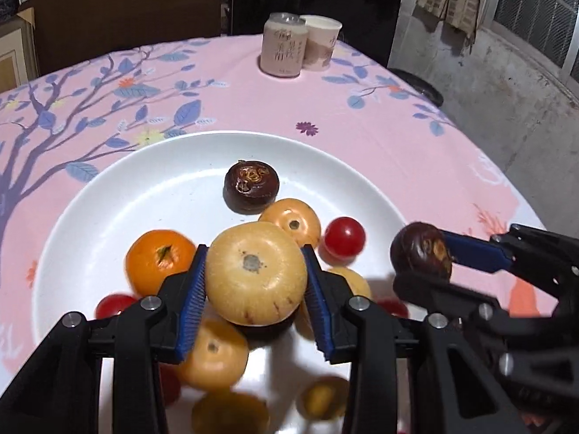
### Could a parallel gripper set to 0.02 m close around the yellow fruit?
No

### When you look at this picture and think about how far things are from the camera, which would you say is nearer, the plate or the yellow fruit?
The yellow fruit

